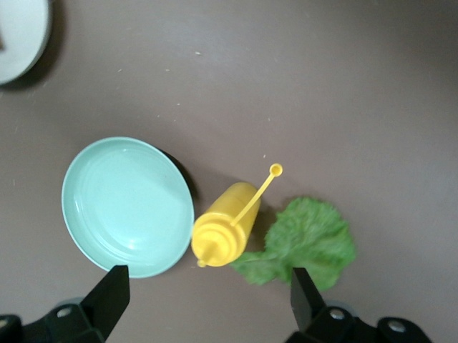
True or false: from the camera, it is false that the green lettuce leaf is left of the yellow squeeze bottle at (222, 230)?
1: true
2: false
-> 1
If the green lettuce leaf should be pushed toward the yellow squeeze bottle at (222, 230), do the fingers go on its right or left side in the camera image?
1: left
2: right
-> 2
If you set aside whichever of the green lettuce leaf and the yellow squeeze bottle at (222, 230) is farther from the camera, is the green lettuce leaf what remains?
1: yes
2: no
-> 2
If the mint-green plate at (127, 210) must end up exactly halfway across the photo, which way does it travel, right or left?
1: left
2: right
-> 2
